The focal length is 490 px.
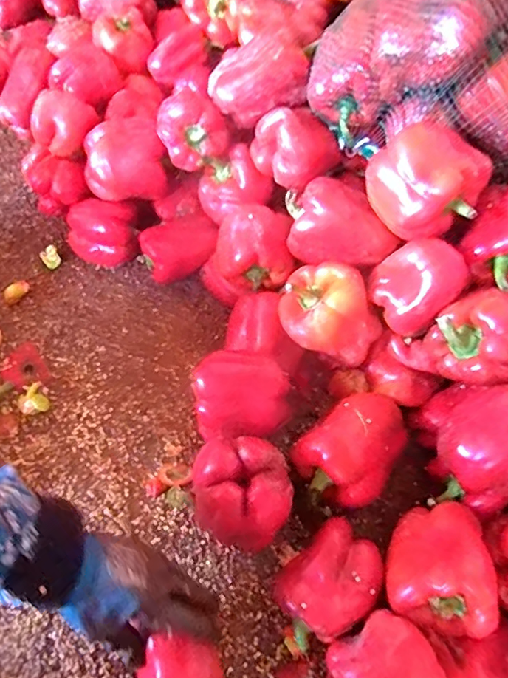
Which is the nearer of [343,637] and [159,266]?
[343,637]

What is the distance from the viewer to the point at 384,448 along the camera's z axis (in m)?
0.532

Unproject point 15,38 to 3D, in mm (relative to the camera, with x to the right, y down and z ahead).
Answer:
(-429, -531, 895)

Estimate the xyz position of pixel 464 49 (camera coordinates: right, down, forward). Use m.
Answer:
(0.193, -0.267, 0.514)

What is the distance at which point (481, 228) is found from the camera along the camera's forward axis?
550 mm

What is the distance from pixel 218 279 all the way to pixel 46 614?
1.452 ft

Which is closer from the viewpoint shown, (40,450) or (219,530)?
(219,530)

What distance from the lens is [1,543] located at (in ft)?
1.110

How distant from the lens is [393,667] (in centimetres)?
40.9

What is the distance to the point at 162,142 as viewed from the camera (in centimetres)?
62.1

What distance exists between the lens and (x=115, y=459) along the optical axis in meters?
0.572

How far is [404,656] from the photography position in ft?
1.365

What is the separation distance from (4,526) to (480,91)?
0.601m

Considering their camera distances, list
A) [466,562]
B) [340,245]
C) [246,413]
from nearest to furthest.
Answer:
[466,562] < [246,413] < [340,245]

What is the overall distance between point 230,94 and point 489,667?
25.89 inches

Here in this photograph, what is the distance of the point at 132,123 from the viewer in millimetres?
632

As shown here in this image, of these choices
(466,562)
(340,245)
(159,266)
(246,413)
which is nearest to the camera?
(466,562)

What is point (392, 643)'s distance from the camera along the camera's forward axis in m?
0.421

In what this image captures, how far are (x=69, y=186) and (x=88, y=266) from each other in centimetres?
11.1

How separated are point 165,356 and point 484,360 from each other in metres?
0.373

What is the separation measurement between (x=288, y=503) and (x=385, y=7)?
1.657 feet

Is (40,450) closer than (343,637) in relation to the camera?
No

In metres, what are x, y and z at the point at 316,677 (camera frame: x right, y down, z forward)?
(0.062, 0.341, 0.470)
